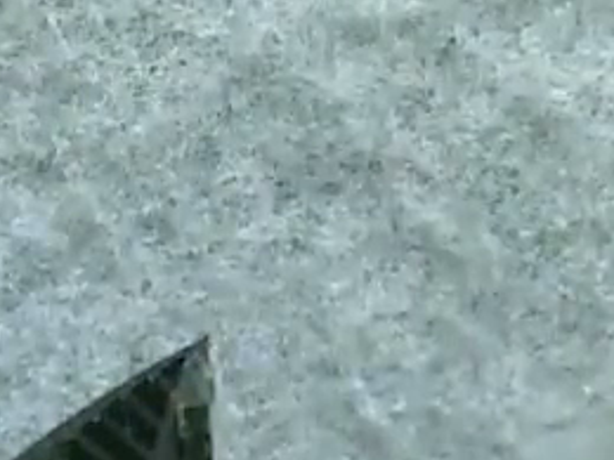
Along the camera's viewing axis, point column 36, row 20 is 5.4 in out.
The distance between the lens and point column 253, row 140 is 5.5 in.
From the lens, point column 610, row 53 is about 5.7 in away.
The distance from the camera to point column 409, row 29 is 5.6 in.
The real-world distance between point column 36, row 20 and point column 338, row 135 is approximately 1.7 in.
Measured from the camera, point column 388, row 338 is 5.4 in away.
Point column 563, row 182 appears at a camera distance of 5.6 in.
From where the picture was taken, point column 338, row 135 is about 5.5 in away.
